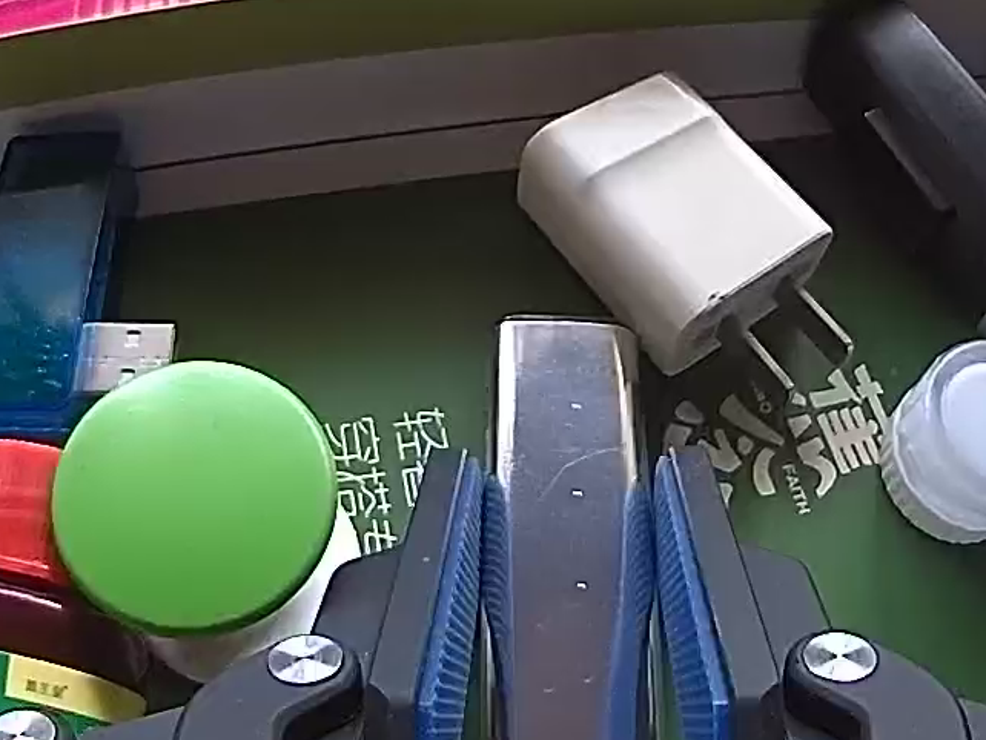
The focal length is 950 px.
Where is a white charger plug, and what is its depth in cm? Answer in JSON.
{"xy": [671, 220], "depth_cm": 13.8}
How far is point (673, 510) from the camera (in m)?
0.107
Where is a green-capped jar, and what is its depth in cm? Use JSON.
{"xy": [195, 496], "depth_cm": 9.5}
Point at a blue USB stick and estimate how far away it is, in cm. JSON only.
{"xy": [34, 266], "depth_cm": 12.7}
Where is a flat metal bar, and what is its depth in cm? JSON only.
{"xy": [572, 542], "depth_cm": 11.7}
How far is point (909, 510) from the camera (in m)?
0.132
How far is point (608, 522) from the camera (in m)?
0.119
